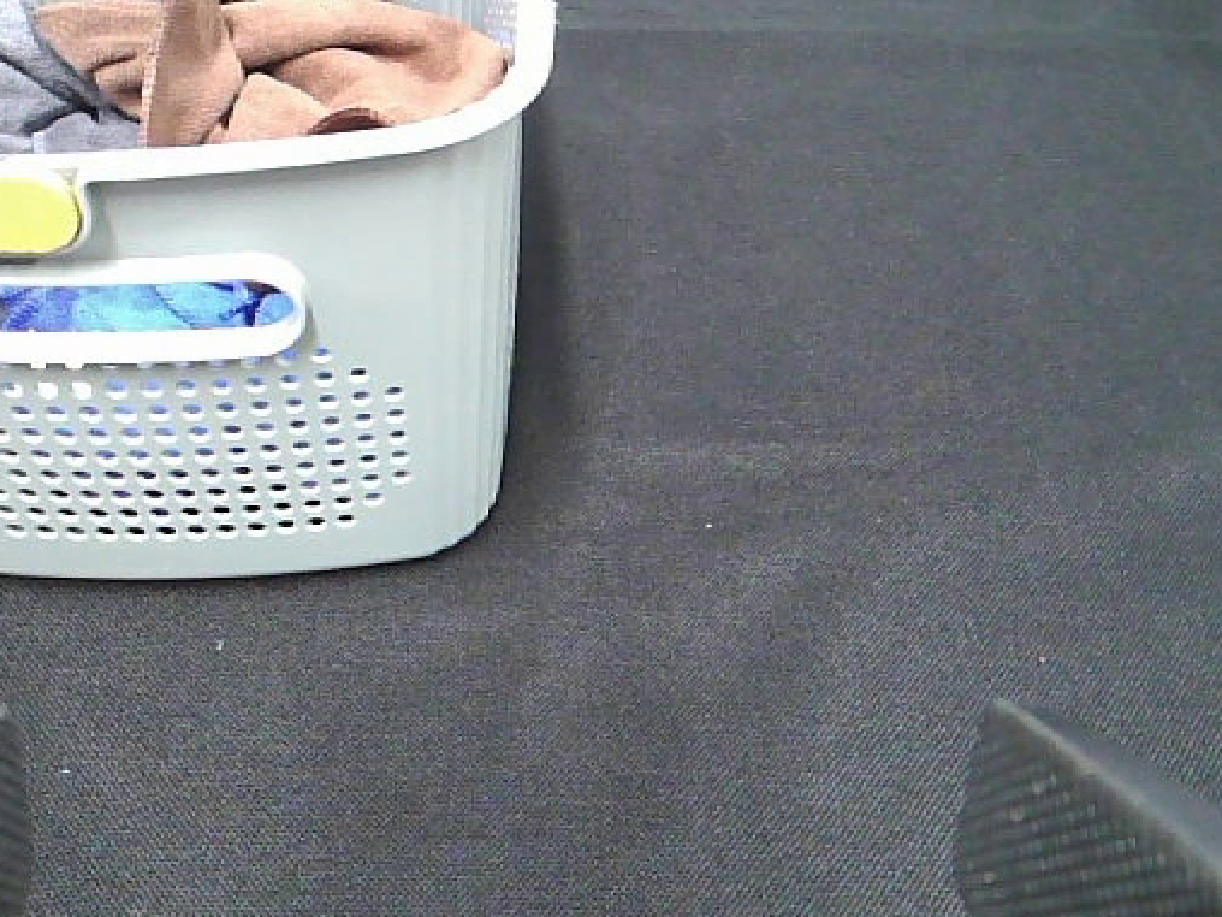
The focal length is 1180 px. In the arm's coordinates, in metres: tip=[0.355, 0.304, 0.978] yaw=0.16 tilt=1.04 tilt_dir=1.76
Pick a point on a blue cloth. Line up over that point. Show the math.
Blue cloth: pixel (95, 309)
Where the gripper would land: below the picture
Offset right in the picture: about -0.139 m
Offset up in the picture: about 0.246 m
Picture right, in the arm's axes = (cos(yaw), sin(yaw)) = (cos(0.16), sin(0.16)) = (0.987, 0.159)
Picture up, in the arm's axes = (-sin(yaw), cos(yaw)) = (-0.159, 0.987)
Move = offset right * picture right + offset up * picture up = -0.139 * (0.987, 0.159) + 0.246 * (-0.159, 0.987) = (-0.176, 0.221) m
New position = tip + move = (0.355, 0.304) + (-0.176, 0.221) = (0.179, 0.525) m
Distance to move = sqrt((-0.176)^2 + 0.221^2) = 0.283 m
Lined up before the move (within 0.02 m)? 0.283 >= 0.02, so no
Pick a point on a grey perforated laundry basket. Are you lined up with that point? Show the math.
Grey perforated laundry basket: pixel (191, 432)
Where the gripper would land: below the picture
Offset right in the picture: about -0.097 m
Offset up in the picture: about 0.191 m
Picture right, in the arm's axes = (cos(yaw), sin(yaw)) = (cos(0.16), sin(0.16)) = (0.987, 0.159)
Picture up, in the arm's axes = (-sin(yaw), cos(yaw)) = (-0.159, 0.987)
Move = offset right * picture right + offset up * picture up = -0.097 * (0.987, 0.159) + 0.191 * (-0.159, 0.987) = (-0.126, 0.173) m
New position = tip + move = (0.355, 0.304) + (-0.126, 0.173) = (0.229, 0.477) m
Distance to move = sqrt((-0.126)^2 + 0.173^2) = 0.214 m
Lined up (within 0.02 m)? 0.214 >= 0.02, so no
